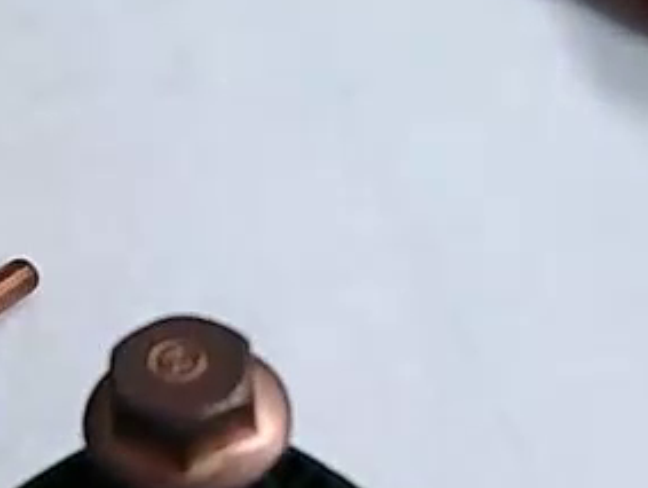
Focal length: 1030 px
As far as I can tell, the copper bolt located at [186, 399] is 11.1 centimeters from the camera.
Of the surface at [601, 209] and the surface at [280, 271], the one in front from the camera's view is the surface at [280, 271].
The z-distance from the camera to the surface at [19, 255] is 27.3 centimeters.
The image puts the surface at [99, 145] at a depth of 30.2 centimeters.
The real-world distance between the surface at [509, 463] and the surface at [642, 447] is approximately 5.0 centimeters.
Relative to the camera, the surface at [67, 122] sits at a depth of 30.2 centimeters.
